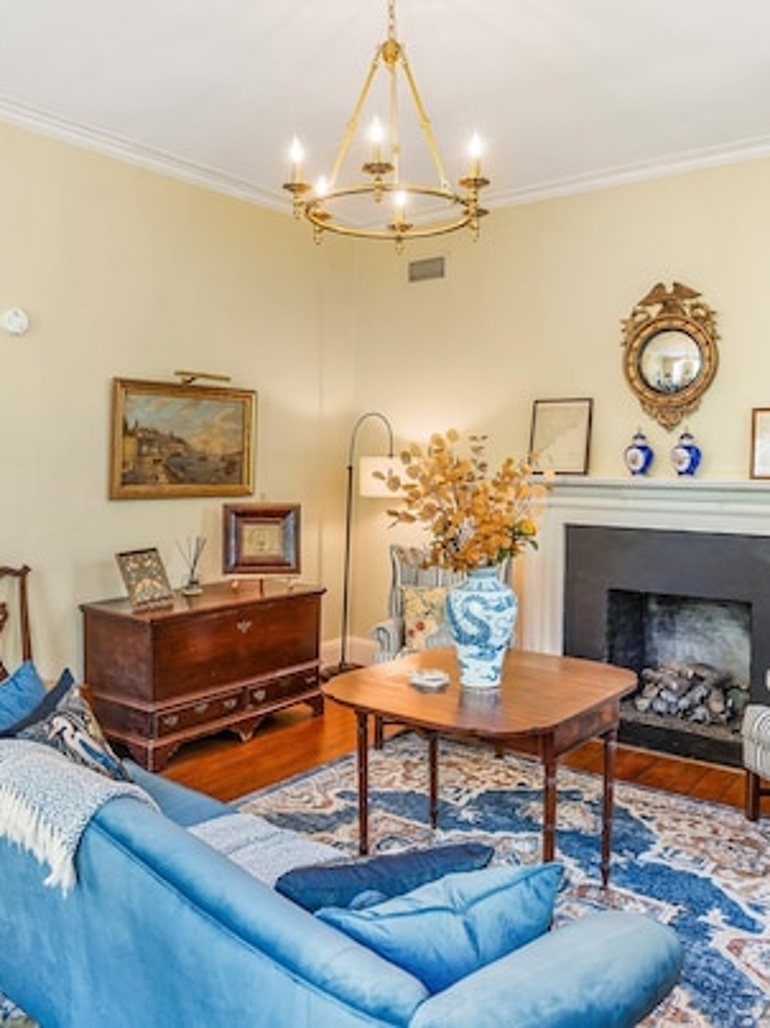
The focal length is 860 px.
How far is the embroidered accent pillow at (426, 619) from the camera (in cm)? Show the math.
Opposite edges: (426, 586), (426, 649)
True size ≈ 35.8 cm
Apparent size = 649 − 586 = 63 px
Distance = focal length × true size ÷ apparent size = 860 × 35.8 ÷ 63 = 488.7 cm
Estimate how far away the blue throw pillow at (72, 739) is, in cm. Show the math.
Opposite edges: (17, 732), (129, 780)
True size ≈ 32.5 cm
Apparent size = √((129 − 17)² + (780 − 732)²) = 122 px
Distance = focal length × true size ÷ apparent size = 860 × 32.5 ÷ 122 = 229.1 cm
